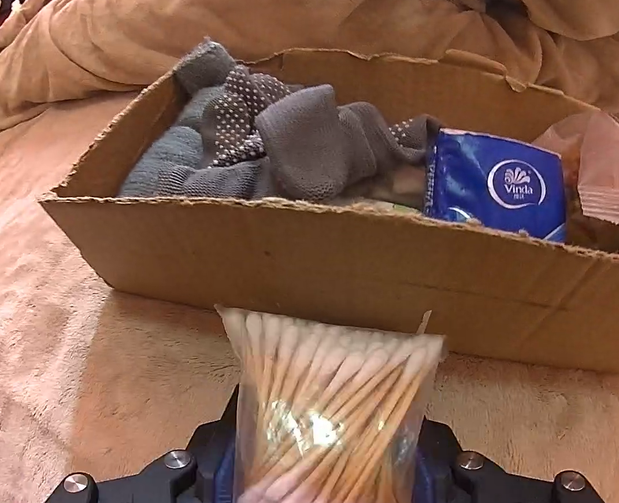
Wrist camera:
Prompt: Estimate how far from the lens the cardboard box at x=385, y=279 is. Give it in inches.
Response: around 3.8 in

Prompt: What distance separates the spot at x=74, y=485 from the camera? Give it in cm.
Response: around 5.6 cm

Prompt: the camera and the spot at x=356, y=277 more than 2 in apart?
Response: yep

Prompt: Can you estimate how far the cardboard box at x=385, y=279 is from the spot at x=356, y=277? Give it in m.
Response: around 0.008 m

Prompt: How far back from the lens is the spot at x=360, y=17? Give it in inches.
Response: around 10.2 in

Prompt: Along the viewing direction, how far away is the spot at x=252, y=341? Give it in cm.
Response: around 10.5 cm

